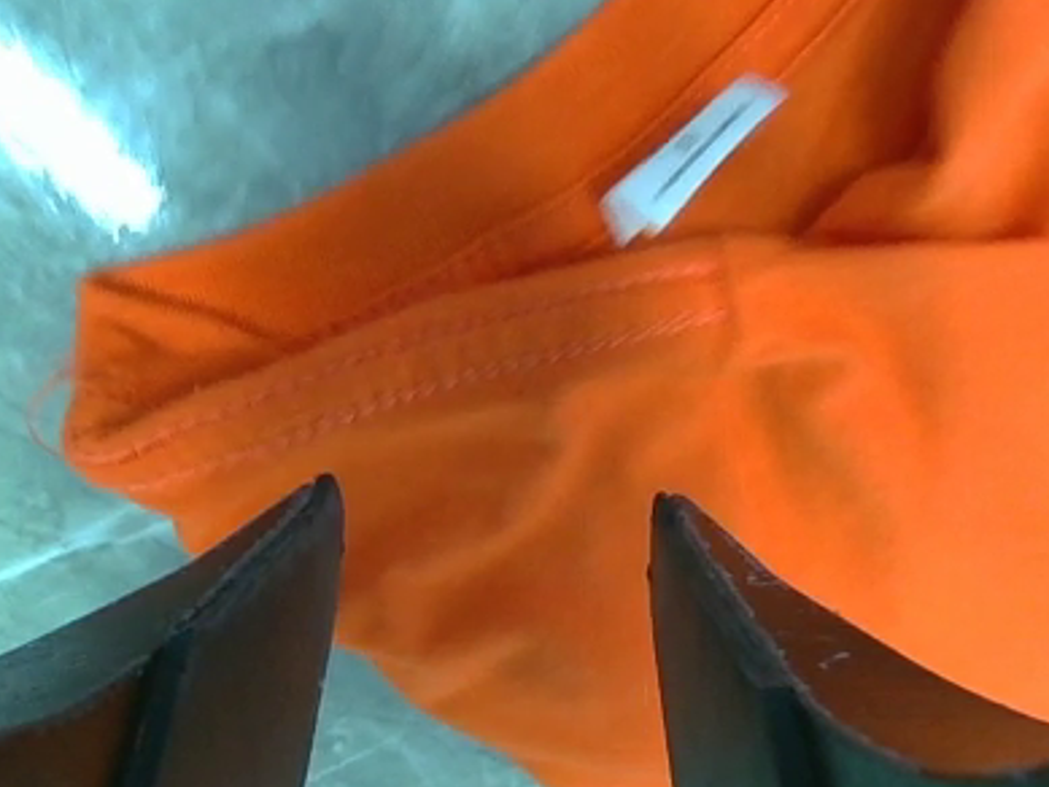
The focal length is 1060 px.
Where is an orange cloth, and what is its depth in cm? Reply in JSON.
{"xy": [1015, 340], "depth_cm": 18.4}
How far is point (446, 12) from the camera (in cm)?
15.9
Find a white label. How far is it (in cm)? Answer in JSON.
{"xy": [662, 184], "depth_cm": 15.8}
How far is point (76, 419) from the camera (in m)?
0.165
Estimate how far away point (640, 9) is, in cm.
16.4
